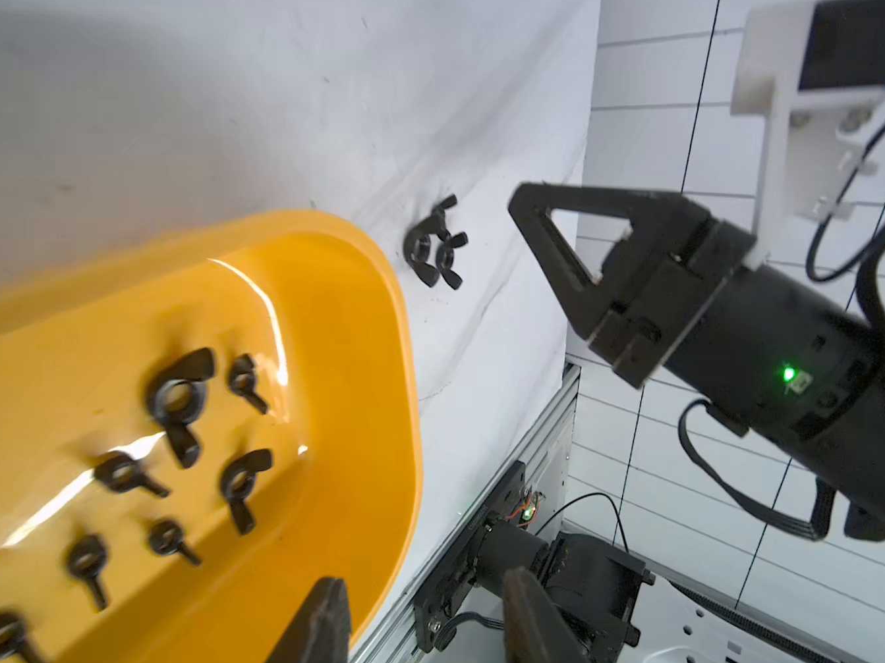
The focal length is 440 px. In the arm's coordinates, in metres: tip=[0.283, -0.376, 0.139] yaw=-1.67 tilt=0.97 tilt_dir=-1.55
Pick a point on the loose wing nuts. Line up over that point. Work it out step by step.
Loose wing nuts: pixel (418, 245)
Spot straight below the gripper: (158, 431)
Gap right in the picture: about 0.167 m
Gap up in the picture: about 0.033 m
Picture right, in the arm's axes = (cos(yaw), sin(yaw)) = (cos(-1.67), sin(-1.67)) = (-0.099, -0.995)
Picture up, in the arm's axes = (-sin(yaw), cos(yaw)) = (0.995, -0.099)
Move = gap right * picture right + gap up * picture up = 0.167 * (-0.099, -0.995) + 0.033 * (0.995, -0.099) = (0.016, -0.169) m
New position = tip + move = (0.283, -0.376) + (0.016, -0.169) = (0.299, -0.545) m
Distance to move = sqrt(0.016^2 + (-0.169)^2) = 0.170 m
Lined up before moving (within 0.02 m)? 0.170 >= 0.02, so no
